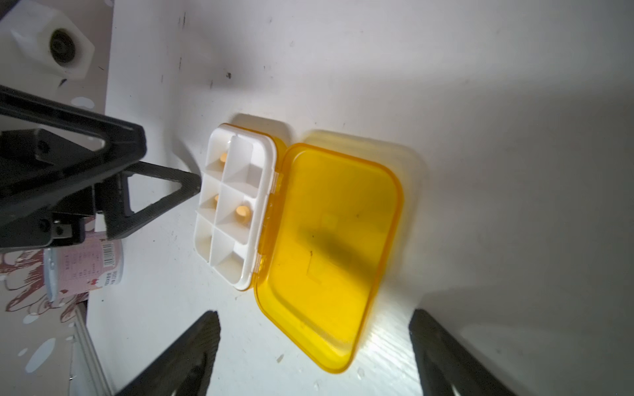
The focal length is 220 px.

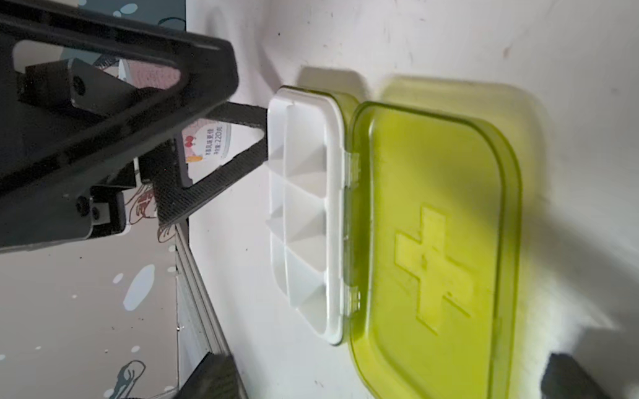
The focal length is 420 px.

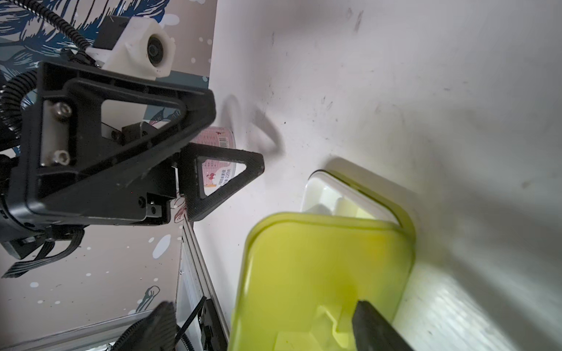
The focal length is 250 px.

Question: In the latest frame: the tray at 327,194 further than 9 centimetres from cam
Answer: Yes

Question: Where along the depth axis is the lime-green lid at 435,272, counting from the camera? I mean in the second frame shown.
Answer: 12.9 centimetres

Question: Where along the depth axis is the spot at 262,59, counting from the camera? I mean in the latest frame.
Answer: 23.4 centimetres

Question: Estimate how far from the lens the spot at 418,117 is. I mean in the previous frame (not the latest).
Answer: 12.3 centimetres

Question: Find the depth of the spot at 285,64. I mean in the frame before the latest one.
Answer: 21.4 centimetres

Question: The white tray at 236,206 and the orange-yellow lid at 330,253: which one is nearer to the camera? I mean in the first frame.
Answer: The orange-yellow lid

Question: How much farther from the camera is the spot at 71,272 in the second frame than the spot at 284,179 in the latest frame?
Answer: 35.9 centimetres

